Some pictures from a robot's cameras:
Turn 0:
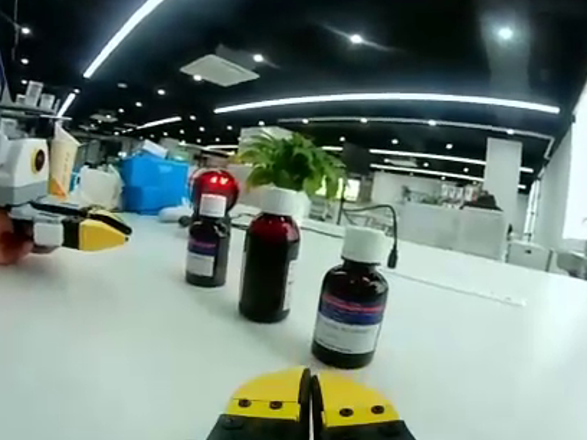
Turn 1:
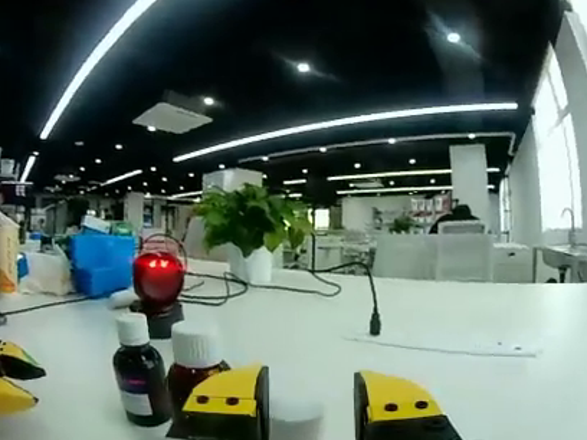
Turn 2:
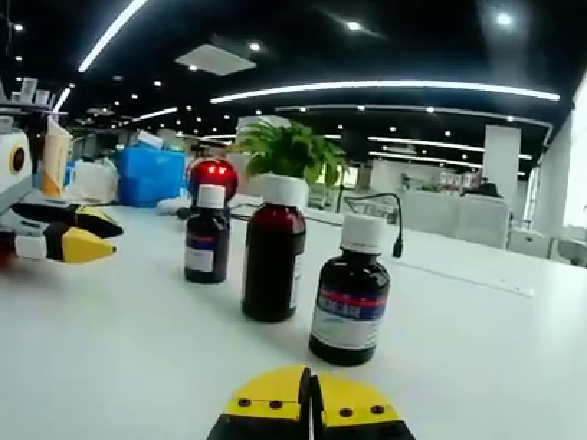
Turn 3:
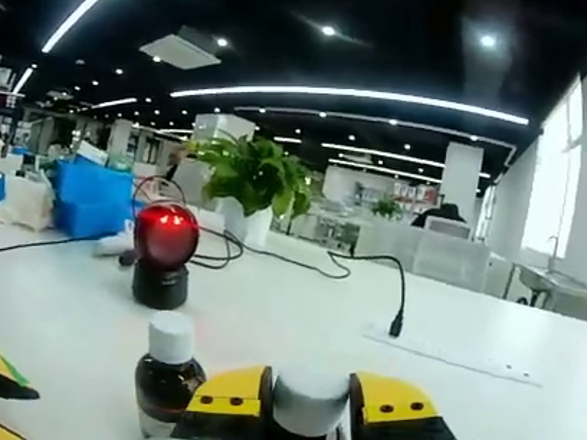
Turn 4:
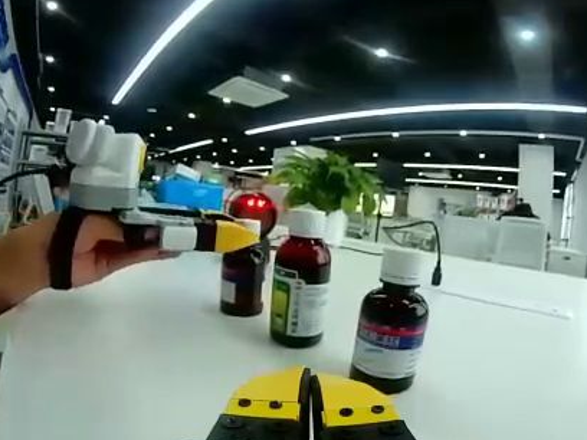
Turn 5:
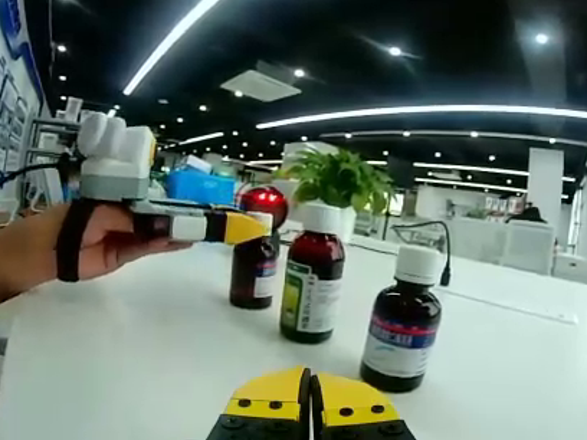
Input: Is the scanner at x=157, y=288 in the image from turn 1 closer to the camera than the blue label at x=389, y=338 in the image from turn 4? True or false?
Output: false
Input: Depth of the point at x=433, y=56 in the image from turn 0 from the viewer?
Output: around 9.5 ft
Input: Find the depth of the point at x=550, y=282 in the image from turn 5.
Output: around 1.9 ft
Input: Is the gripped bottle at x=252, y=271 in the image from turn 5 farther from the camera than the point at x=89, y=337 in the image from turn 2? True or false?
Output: true
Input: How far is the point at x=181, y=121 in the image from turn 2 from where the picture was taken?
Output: around 18.5 ft
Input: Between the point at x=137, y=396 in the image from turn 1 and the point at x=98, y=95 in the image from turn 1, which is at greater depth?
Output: the point at x=98, y=95 in the image from turn 1
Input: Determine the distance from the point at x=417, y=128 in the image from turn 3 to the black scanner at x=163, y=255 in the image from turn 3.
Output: around 16.7 ft
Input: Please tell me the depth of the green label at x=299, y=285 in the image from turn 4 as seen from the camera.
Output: around 0.8 ft
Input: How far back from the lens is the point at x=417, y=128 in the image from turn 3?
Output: around 15.2 ft
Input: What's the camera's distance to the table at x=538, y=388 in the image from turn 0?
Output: around 0.5 ft
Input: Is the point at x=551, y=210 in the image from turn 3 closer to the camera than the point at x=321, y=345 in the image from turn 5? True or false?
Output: false
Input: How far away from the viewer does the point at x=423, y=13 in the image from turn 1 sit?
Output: around 6.9 ft
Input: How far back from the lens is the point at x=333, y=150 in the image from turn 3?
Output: around 16.9 ft
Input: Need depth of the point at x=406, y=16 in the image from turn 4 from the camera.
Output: around 7.5 ft
